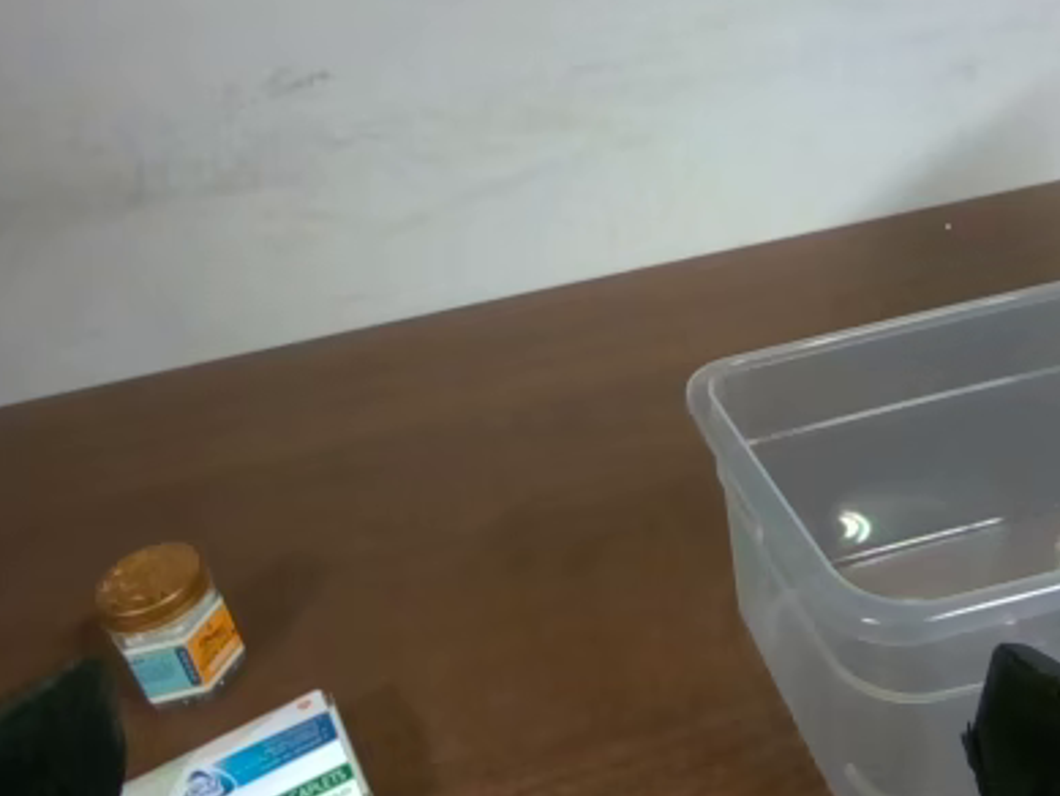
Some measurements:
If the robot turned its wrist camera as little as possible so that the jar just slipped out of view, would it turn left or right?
Right
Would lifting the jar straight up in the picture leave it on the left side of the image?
Yes
